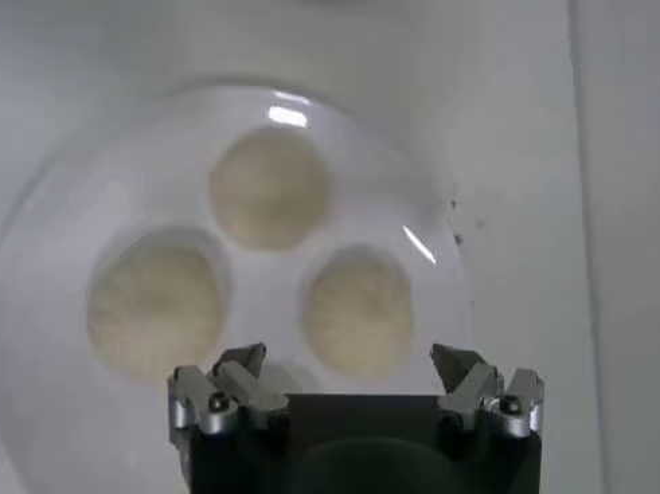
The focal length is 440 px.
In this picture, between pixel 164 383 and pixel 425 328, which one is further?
pixel 425 328

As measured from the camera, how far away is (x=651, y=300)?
366 mm

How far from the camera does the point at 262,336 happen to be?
310 mm

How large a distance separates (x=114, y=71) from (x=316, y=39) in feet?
0.484

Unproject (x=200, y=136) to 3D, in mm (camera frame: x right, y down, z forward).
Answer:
(-88, -76, 300)

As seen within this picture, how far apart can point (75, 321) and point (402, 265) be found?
0.749 feet

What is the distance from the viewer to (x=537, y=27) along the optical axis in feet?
1.307

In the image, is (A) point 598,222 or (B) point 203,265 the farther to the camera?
(A) point 598,222

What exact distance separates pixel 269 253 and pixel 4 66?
0.206 meters

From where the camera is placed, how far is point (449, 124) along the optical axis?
0.368 m

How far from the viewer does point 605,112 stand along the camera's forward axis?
0.410 metres

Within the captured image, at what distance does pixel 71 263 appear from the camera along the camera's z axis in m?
0.275

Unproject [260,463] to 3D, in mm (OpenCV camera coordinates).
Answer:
(-21, 65, 131)

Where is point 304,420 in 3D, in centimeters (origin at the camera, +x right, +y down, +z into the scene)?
(-0.9, 6.0, 15.0)

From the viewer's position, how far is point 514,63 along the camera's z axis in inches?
15.32

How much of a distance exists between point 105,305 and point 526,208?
1.119 ft

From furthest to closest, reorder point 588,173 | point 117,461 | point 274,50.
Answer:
point 588,173 > point 274,50 > point 117,461

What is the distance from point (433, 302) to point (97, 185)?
252mm

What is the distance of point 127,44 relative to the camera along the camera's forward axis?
299 millimetres

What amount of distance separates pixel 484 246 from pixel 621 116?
7.15 inches

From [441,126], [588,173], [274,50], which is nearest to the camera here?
[274,50]

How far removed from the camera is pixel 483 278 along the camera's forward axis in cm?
36.9

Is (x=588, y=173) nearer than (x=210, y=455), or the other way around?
(x=210, y=455)
